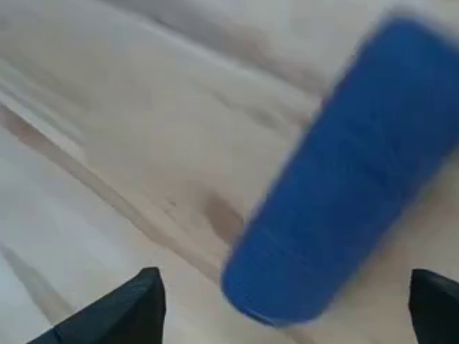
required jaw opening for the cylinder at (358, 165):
3.6 cm
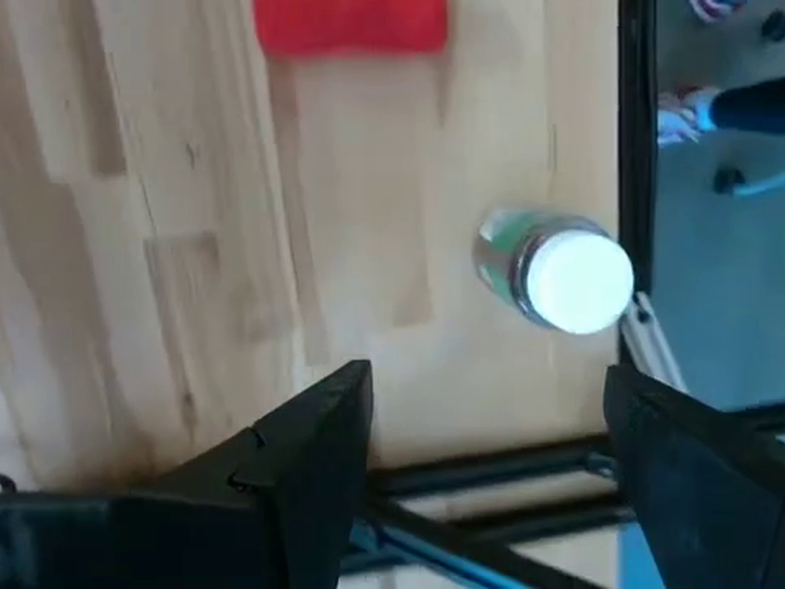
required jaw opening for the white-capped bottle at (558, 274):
6.2 cm
